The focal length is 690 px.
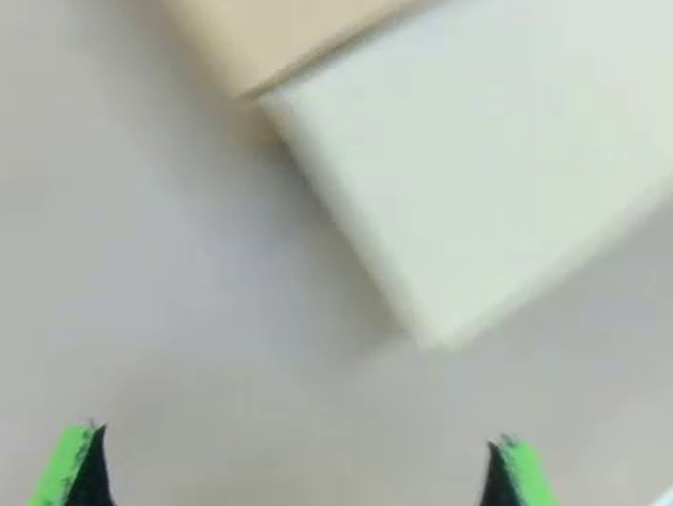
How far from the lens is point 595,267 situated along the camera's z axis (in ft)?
1.364

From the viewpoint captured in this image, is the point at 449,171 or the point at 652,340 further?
the point at 652,340

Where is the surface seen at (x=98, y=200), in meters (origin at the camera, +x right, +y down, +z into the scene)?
(-0.131, -0.030, 0.366)

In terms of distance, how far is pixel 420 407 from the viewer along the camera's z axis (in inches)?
15.19

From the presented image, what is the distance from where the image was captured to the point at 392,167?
11.80 inches

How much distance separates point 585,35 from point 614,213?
0.089 metres

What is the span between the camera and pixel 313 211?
1.270 ft

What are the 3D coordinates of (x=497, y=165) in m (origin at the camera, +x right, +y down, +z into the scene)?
(0.074, -0.040, 0.309)

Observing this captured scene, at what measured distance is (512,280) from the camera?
1.019 feet

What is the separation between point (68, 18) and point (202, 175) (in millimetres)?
128

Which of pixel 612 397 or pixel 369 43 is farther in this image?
pixel 612 397

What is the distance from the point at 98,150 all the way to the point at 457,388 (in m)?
0.245

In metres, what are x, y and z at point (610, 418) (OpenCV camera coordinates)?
(0.176, 0.102, 0.408)

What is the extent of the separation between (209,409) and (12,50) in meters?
0.240

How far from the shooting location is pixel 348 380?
1.246 ft

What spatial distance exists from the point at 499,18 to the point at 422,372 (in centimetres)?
19.7

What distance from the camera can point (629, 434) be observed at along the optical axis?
0.410m

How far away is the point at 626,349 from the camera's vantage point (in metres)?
0.415

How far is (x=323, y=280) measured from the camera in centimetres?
38.4

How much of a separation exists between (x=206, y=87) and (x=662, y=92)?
0.821 ft
